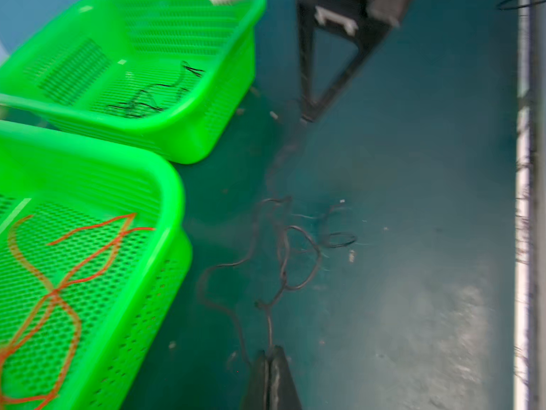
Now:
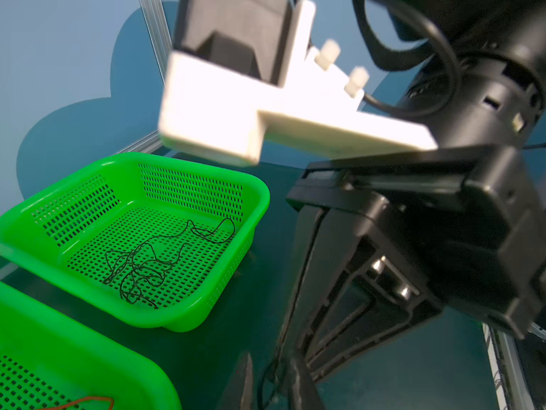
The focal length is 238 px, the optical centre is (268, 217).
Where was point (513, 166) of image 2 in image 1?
moved
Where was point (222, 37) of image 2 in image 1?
out of view
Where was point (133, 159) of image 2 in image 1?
[109, 0]
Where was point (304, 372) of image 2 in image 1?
on the gripper
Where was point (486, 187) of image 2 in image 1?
out of view
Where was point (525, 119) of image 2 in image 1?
moved
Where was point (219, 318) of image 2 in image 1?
[226, 148]
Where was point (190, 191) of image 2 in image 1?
[179, 30]
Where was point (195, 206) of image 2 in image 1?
[190, 51]
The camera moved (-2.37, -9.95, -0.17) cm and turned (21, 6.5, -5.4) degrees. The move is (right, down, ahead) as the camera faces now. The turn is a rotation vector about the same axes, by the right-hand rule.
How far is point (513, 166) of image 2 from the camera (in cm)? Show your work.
Same point in image 1: it moved, so can't triangulate
Depth ~ 6.4 cm
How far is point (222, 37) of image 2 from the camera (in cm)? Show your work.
Same point in image 1: out of view, so can't triangulate
Depth ~ 6.9 cm
